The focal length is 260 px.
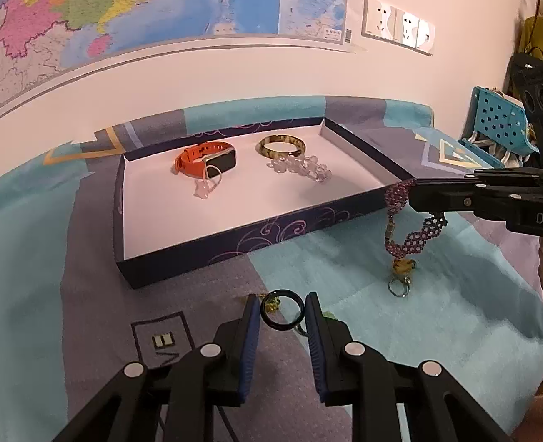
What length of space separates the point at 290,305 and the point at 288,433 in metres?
0.088

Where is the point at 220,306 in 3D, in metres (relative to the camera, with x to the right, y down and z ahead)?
(-0.035, 0.059, 0.167)

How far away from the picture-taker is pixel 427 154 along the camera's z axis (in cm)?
37.6

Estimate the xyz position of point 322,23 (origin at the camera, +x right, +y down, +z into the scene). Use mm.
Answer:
(86, -352, 350)

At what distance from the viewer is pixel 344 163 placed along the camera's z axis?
323mm

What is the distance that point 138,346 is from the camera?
13.8cm

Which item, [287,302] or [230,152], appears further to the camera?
[230,152]

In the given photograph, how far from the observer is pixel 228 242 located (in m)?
0.187

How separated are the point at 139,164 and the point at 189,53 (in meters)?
0.185

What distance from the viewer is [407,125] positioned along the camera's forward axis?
1.787ft

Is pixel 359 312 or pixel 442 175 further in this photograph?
pixel 442 175

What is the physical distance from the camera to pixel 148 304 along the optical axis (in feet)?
0.536

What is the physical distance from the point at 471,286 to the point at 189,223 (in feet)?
0.889

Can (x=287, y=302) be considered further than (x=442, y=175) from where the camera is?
No

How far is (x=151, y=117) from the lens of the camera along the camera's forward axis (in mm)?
336

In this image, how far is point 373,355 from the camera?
7.0cm

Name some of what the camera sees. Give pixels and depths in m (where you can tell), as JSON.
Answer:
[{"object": "small keyring-like charm", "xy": [400, 286]}, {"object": "tray", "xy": [237, 242], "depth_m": 0.191}, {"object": "dark ring", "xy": [282, 309]}, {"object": "blue-and-grey bedspread", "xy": [425, 326], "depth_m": 0.155}]

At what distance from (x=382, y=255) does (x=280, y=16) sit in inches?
15.37
